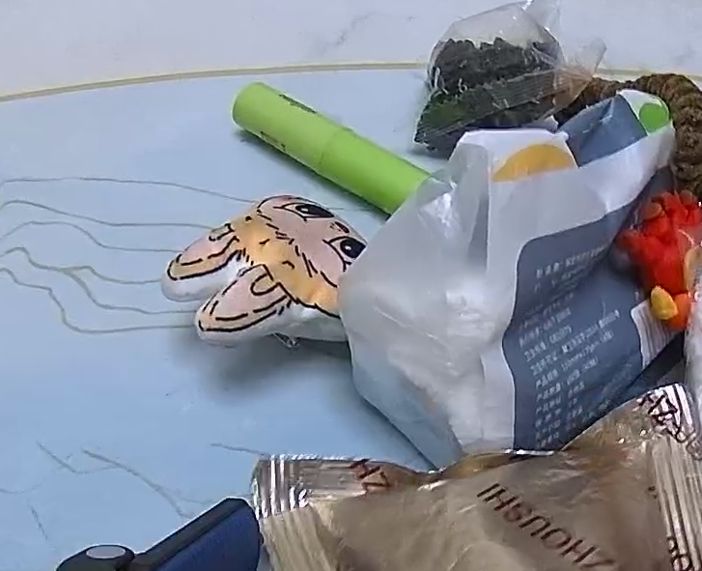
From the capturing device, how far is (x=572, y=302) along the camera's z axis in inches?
6.62

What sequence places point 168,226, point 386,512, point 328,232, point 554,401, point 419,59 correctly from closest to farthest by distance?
1. point 386,512
2. point 554,401
3. point 328,232
4. point 168,226
5. point 419,59

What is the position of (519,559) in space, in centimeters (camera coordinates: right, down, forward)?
(2.7, 4.5, 11.2)

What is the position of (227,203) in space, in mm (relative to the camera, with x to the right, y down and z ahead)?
(-40, -26, 229)

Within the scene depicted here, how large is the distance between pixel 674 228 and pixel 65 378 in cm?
17.0

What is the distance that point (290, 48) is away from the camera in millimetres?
280

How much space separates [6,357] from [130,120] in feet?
0.33

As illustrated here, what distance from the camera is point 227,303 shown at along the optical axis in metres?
0.17

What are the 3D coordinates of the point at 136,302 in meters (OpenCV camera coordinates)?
(-0.063, 0.004, 0.206)

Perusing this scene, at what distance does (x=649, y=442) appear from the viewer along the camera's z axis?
147 millimetres

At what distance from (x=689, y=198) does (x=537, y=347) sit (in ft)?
0.24

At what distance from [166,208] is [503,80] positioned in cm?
11.3

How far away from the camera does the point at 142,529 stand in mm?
166

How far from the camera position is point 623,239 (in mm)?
173

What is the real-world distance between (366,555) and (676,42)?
27.7 centimetres

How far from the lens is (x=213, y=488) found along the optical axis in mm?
172

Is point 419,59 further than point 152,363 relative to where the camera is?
Yes

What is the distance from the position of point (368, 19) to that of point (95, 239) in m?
0.15

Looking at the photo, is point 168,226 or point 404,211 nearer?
point 404,211

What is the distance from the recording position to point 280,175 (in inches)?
9.29

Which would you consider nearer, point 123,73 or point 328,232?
point 328,232

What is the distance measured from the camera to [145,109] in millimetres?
257

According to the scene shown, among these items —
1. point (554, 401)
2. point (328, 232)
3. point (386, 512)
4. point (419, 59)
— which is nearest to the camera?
point (386, 512)
